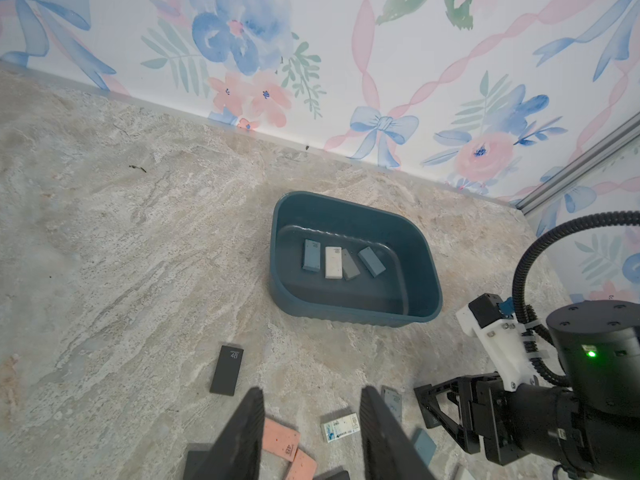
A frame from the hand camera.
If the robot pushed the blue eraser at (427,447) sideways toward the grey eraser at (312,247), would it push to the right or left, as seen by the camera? Left.
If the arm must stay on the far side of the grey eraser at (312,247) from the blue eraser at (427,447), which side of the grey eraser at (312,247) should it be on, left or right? Left.
